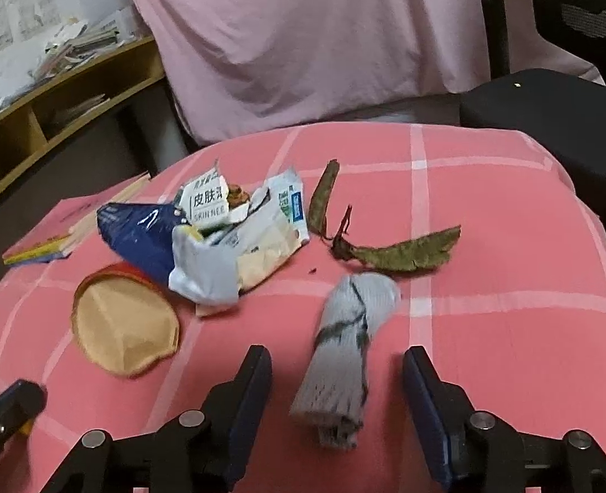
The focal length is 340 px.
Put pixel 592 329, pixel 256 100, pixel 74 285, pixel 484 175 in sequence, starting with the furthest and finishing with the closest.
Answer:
pixel 256 100 > pixel 74 285 > pixel 484 175 > pixel 592 329

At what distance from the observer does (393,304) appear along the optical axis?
0.14 metres

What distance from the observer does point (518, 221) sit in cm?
15.5

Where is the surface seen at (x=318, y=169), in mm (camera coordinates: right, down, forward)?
(11, -55, 240)

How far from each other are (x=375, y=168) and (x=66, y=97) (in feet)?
3.29

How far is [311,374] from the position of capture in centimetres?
10.7

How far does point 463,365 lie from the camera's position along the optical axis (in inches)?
4.44

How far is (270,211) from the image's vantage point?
203 millimetres

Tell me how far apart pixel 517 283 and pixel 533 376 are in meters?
0.05

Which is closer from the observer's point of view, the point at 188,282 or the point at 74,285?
the point at 188,282

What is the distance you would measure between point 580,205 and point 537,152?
0.248 ft

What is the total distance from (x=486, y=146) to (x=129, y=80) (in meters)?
1.14

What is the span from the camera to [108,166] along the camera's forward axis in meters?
1.18

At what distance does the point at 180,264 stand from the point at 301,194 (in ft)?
0.30

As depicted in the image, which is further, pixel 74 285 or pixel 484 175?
pixel 74 285

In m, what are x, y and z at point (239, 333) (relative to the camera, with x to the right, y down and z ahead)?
(-0.029, 0.038, 0.149)

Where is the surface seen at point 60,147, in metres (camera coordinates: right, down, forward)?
(-0.602, -0.249, 0.667)

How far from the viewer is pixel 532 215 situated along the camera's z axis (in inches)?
6.14

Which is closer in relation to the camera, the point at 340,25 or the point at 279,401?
the point at 279,401

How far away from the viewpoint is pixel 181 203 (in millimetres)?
214

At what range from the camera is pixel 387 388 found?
0.373 ft

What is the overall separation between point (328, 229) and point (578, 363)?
0.460 ft

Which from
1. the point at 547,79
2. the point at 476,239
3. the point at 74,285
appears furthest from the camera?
the point at 547,79
